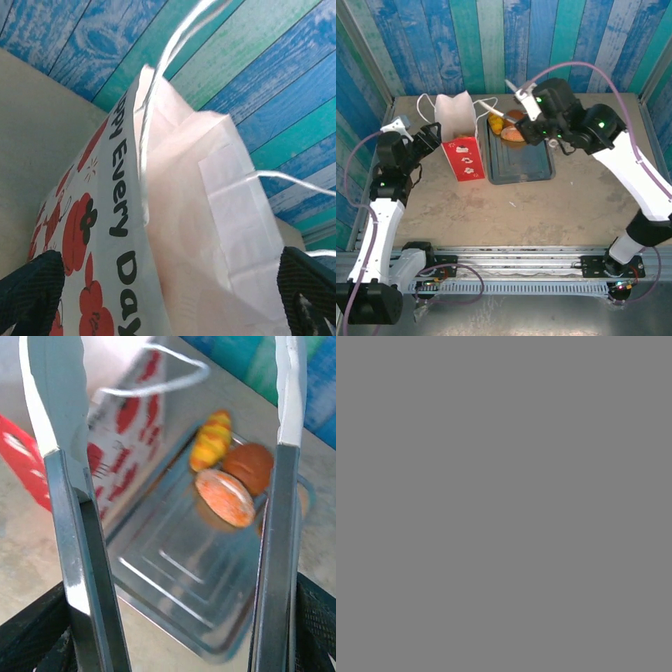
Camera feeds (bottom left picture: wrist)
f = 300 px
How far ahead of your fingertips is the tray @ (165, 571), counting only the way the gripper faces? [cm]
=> Still 27.9cm.
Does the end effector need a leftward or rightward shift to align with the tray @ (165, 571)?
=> Left for the tray @ (165, 571).
